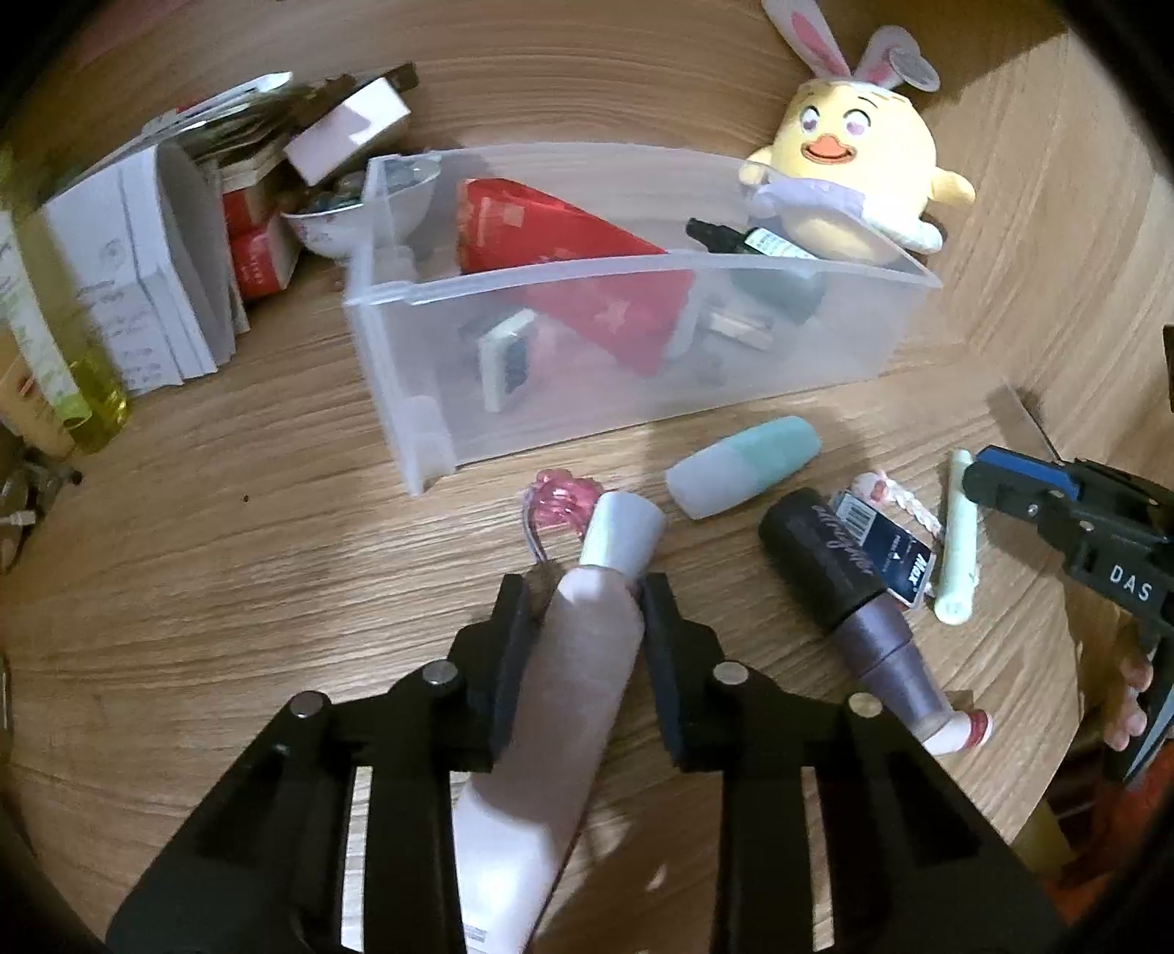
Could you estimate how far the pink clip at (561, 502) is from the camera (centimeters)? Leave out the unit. 15.1
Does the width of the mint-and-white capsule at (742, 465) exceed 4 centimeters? Nope
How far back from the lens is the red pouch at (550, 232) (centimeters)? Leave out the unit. 18.2
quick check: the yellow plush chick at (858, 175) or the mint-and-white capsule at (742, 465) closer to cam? mint-and-white capsule
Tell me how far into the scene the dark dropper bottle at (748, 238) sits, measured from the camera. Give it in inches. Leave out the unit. 8.7
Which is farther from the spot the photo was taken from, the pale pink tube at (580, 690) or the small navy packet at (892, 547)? small navy packet
